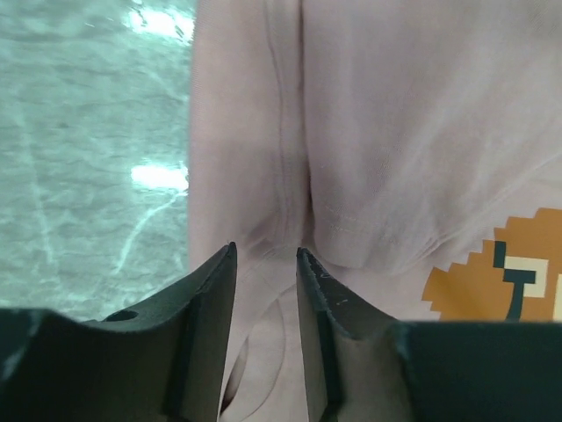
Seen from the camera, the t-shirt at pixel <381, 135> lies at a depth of 14.3 cm.
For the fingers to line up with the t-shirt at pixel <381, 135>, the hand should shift 4.8 cm right.
